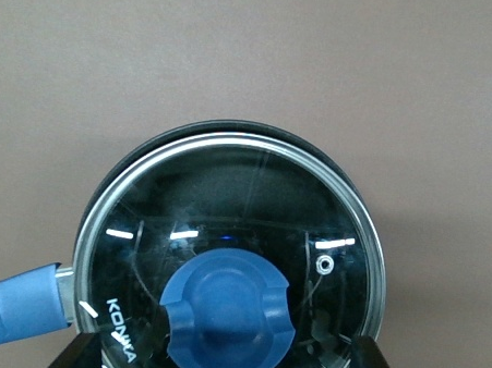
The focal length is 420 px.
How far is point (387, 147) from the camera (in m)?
0.316
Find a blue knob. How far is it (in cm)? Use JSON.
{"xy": [225, 301], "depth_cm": 19.2}
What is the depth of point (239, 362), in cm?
19.0
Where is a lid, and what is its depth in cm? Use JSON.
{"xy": [230, 268], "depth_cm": 19.3}
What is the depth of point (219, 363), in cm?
19.0
